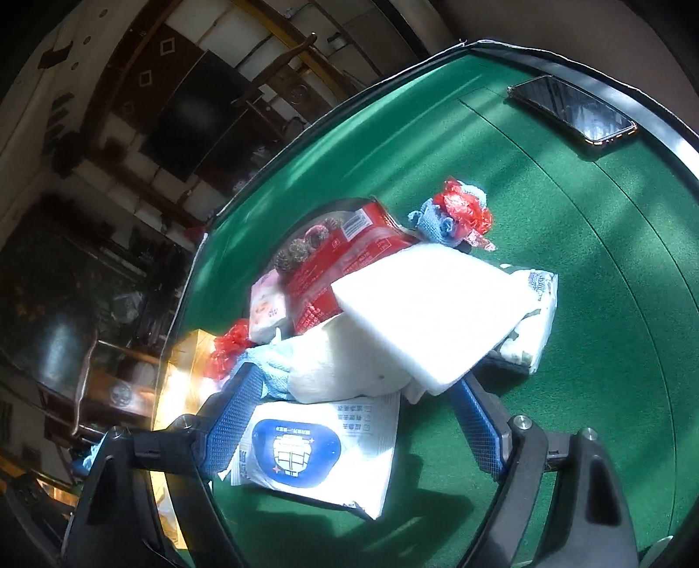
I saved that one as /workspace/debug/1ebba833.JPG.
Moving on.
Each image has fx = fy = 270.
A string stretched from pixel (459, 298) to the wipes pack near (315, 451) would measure 12 cm.
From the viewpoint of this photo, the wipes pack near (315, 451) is 14 cm away.
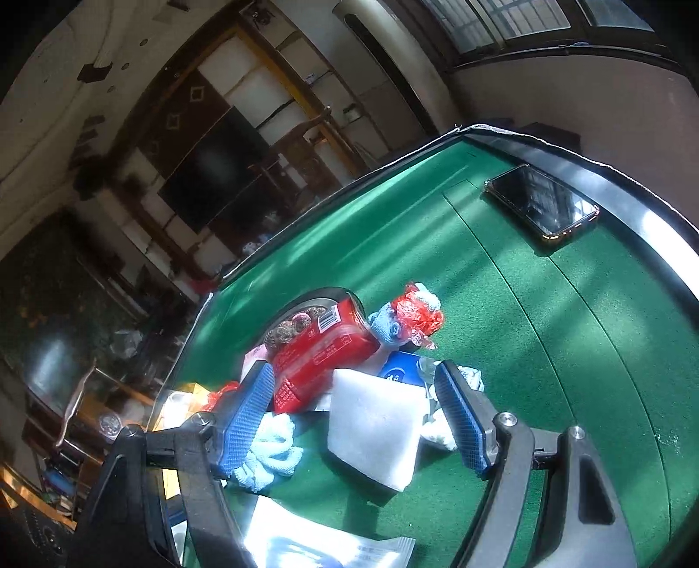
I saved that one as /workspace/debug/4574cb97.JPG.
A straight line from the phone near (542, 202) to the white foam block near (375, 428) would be 26 cm long.
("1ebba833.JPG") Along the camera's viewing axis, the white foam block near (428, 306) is 11 cm out.
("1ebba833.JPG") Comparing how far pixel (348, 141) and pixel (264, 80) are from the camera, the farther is pixel (264, 80).
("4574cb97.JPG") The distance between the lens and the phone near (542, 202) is 21 cm.
